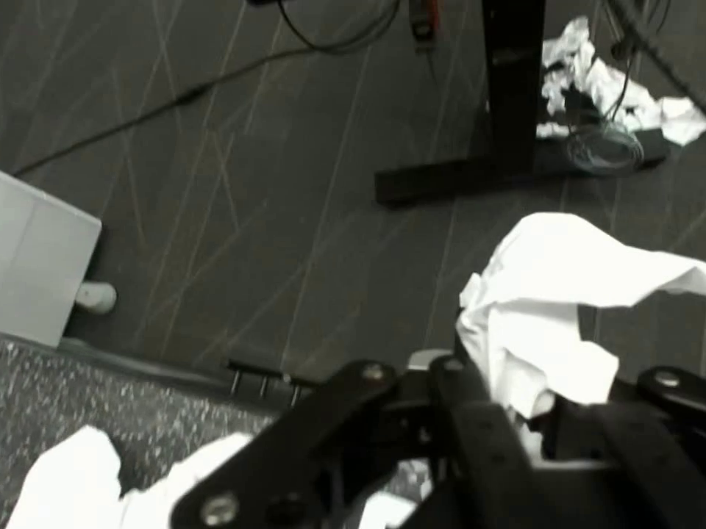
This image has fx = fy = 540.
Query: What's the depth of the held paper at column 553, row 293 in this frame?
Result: ~5.2 inches
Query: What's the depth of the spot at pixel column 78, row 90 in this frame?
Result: ~65.2 inches
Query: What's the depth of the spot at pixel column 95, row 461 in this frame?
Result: ~12.2 inches
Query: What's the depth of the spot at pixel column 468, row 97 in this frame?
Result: ~51.1 inches
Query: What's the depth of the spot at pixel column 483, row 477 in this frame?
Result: ~3.2 inches
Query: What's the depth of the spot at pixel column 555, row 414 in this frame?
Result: ~5.1 inches
